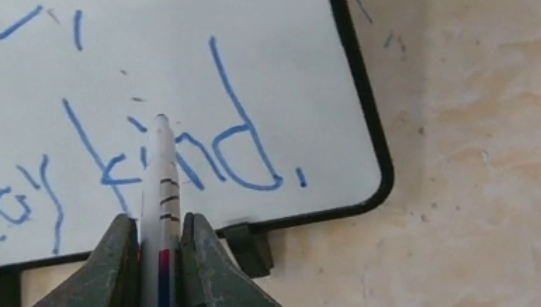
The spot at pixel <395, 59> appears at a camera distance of 329 millimeters.
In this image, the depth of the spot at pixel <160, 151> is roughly 178 millimeters.
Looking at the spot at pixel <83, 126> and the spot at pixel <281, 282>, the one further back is the spot at pixel <281, 282>.
